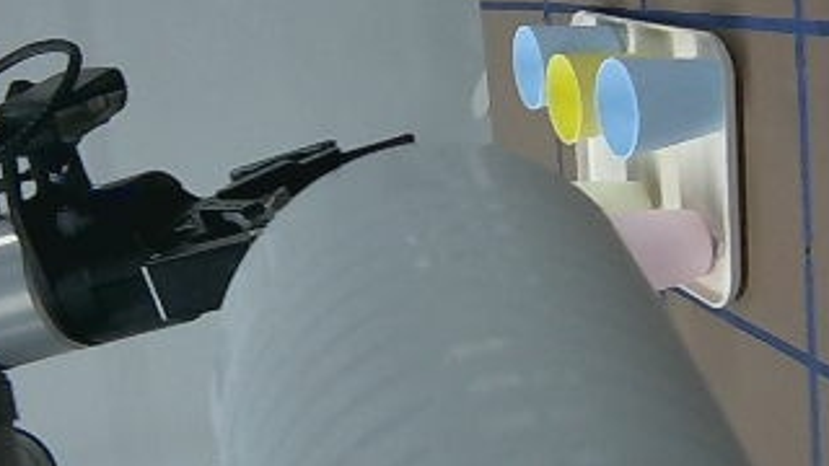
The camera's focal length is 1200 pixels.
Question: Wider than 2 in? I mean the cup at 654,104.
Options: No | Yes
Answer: Yes

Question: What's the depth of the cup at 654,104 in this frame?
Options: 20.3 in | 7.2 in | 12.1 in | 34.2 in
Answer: 34.2 in

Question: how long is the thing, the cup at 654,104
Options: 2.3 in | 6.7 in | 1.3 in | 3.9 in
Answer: 3.9 in

